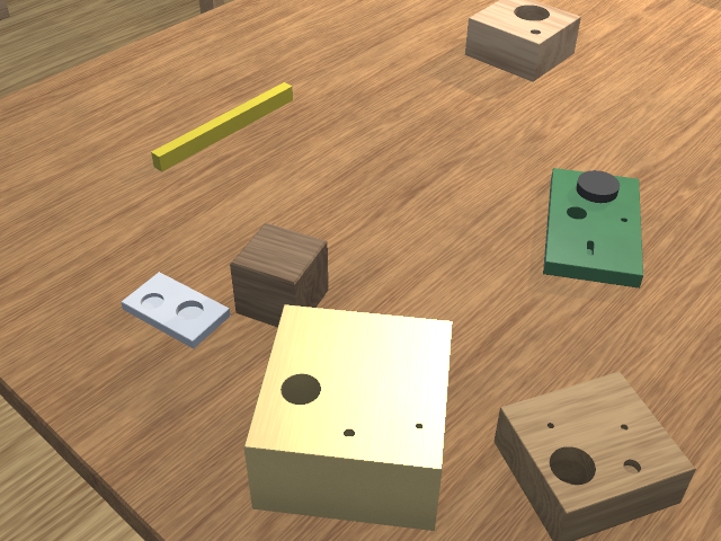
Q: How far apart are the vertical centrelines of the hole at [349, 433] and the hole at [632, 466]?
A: About 0.18m.
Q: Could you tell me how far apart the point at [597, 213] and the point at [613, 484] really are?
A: About 0.30m.
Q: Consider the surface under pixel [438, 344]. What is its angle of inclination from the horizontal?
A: About 0°.
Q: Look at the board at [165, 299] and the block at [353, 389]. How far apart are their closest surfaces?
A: About 0.07m.
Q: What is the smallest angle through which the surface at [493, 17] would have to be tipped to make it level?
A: About 0°.
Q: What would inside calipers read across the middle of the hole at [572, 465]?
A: About 0.03m.
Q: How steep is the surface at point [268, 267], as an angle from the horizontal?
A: About 1°.
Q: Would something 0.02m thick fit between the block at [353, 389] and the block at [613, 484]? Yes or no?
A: Yes.
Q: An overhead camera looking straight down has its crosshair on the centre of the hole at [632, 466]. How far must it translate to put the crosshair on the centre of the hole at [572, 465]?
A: About 0.04m.
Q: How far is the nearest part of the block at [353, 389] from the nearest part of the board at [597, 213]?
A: About 0.15m.
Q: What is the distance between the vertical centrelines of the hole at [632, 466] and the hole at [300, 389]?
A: About 0.21m.
